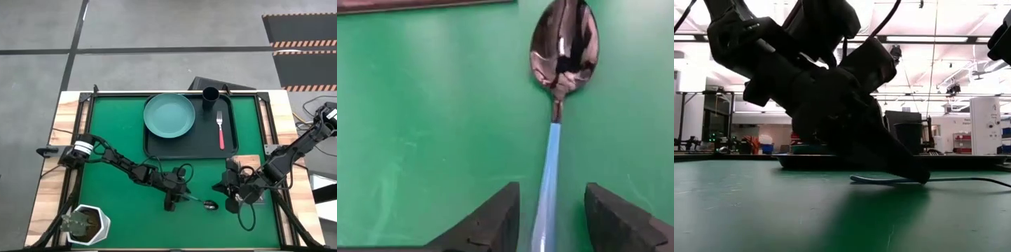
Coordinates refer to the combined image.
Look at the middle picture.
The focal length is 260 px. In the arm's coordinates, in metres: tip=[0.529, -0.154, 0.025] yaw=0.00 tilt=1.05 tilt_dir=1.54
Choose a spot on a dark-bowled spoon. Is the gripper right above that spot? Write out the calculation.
Dark-bowled spoon: at (560, 72)
Spot straight below the gripper: (550, 203)
Offset right in the picture ~ 0.007 m
Offset up in the picture ~ 0.073 m
Picture right, in the arm's axes = (cos(yaw), sin(yaw)) = (cos(0.00), sin(0.00)) = (1.000, 0.000)
Picture up, in the arm's axes = (-sin(yaw), cos(yaw)) = (0.000, 1.000)
Move = offset right * picture right + offset up * picture up = 0.007 * (1.000, 0.000) + 0.073 * (0.000, 1.000) = (0.007, 0.073) m
Goal = tip + move = (0.529, -0.154) + (0.007, 0.073) = (0.536, -0.081) m
Distance to move = sqrt(0.007**2 + 0.073**2) = 0.073 m
Lined up (within 0.02 m)? 0.073 >= 0.02, so no
